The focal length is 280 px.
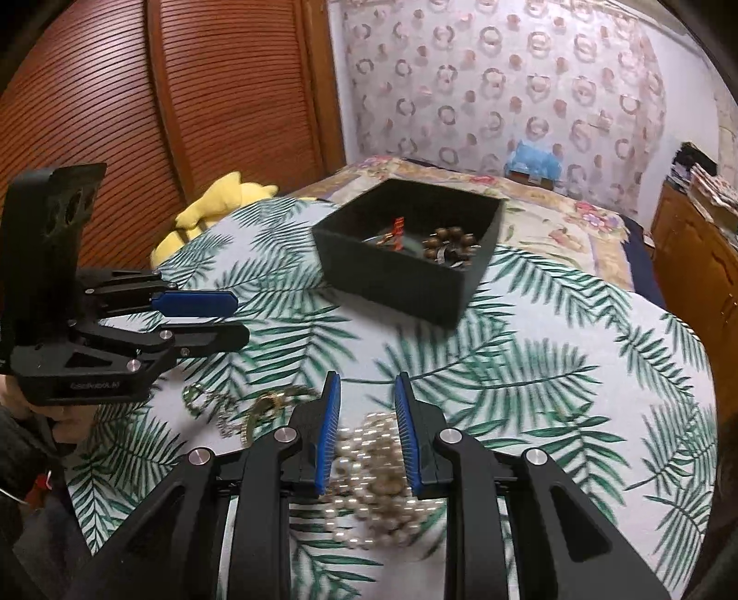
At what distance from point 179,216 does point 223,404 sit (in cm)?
62.7

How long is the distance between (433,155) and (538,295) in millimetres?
2022

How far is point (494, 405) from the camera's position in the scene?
6.15 inches

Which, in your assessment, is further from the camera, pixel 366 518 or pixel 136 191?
pixel 136 191

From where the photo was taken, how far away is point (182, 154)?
0.690m

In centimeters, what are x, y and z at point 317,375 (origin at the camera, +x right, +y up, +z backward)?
(-3.4, -4.3, -18.9)

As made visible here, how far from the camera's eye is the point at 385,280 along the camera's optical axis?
0.203 meters

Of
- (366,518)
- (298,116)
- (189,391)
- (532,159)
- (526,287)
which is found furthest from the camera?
(532,159)

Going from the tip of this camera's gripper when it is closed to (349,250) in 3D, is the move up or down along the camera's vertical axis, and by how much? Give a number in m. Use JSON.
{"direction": "up", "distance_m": 0.080}

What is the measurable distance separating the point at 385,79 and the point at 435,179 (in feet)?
3.862

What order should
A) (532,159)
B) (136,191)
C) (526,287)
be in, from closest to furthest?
(526,287)
(136,191)
(532,159)

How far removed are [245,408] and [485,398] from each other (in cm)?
15.8

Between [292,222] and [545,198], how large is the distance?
1150 millimetres

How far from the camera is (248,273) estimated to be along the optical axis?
0.284m

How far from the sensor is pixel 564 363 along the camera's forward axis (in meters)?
0.166

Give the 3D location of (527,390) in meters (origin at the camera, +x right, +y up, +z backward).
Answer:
(0.104, -0.051, -0.159)

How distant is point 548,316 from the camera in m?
0.198

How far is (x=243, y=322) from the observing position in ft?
0.763

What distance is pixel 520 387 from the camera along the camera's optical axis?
162 millimetres

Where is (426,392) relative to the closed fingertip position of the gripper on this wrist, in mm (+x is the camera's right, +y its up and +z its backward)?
(36, -14, -41)

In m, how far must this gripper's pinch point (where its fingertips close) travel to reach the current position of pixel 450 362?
0.077

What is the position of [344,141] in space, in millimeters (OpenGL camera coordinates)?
(-192, 1425, -2089)

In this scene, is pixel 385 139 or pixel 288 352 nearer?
pixel 288 352

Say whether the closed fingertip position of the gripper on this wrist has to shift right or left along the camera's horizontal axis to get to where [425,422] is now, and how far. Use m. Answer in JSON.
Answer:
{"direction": "right", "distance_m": 0.018}

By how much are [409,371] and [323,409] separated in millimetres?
98

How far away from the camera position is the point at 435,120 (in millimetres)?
1651

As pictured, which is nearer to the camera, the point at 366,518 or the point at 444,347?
the point at 366,518
